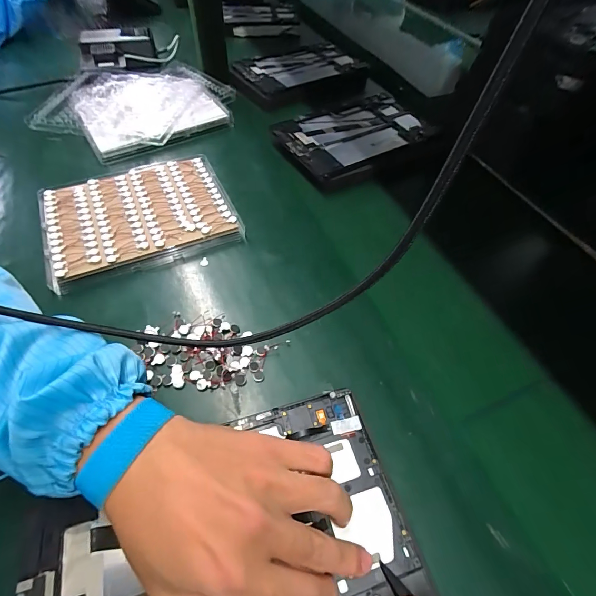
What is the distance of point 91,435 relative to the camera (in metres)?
0.18

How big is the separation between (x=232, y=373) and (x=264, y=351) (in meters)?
0.04

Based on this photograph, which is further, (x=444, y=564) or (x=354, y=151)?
(x=354, y=151)

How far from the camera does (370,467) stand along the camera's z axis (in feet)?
0.84

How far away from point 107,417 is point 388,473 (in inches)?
8.51

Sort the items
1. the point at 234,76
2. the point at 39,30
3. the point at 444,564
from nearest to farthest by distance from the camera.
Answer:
the point at 444,564
the point at 234,76
the point at 39,30

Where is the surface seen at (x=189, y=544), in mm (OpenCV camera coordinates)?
(-50, 114, 160)

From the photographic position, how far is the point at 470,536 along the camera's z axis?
0.26 m

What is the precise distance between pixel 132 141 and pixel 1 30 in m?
0.59

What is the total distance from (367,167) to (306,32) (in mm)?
561

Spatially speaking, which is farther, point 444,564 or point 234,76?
point 234,76

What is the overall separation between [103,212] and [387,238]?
35.7cm

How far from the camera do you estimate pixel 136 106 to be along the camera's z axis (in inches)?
21.58

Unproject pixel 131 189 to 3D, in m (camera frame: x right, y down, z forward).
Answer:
(-0.210, -0.137, 0.438)

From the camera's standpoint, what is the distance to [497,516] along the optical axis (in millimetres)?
264

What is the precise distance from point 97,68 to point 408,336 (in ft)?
2.29

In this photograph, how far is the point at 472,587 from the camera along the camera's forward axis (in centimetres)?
23.7

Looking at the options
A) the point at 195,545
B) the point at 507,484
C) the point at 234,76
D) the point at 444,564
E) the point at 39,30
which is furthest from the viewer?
the point at 39,30

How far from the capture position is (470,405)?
31.8 cm

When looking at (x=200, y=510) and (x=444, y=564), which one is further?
(x=444, y=564)

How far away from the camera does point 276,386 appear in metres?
0.32

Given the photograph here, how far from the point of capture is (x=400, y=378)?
1.076 feet

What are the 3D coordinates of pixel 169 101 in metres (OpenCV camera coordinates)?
(-0.204, -0.312, 0.549)
